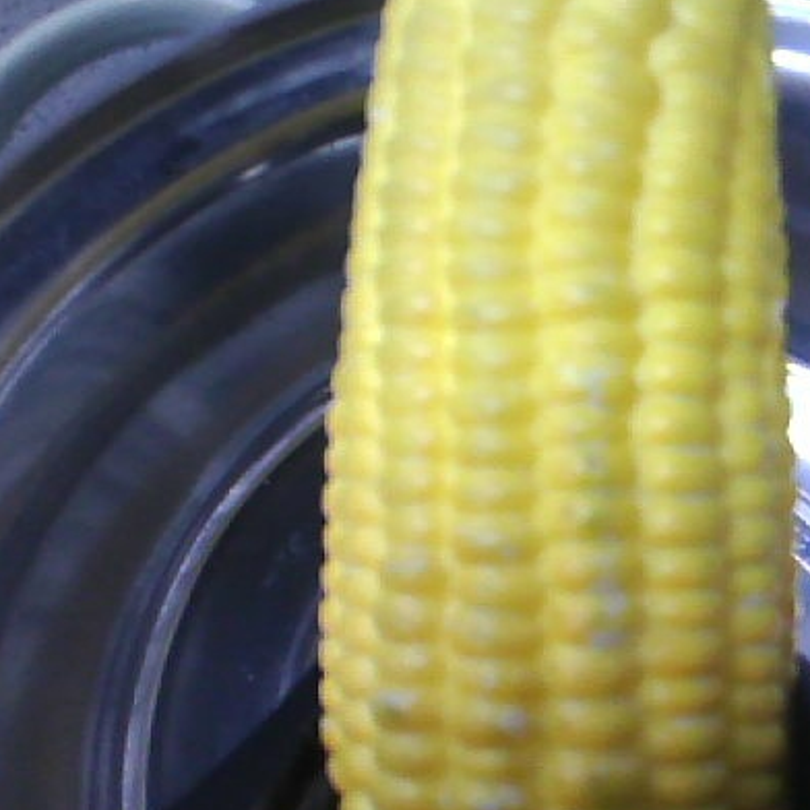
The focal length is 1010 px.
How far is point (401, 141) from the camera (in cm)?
9.0
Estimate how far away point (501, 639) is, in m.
0.080
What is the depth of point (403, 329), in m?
0.085
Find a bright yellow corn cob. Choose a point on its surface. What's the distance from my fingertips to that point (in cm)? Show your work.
Where the fingertips would meet: at (562, 728), depth ≈ 11.7 cm
Bright yellow corn cob: at (558, 488), depth ≈ 8.0 cm
Ahead = object depth - fingertip depth = 8.0 - 11.7 = -3.7 cm
Right of the fingertips ≈ -0.1 cm
Down from the fingertips ≈ -2.9 cm
Total distance = √(ahead² + right² + down²) = √((-3.7)² + (-0.1)² + (-2.9)²) = 4.7 cm
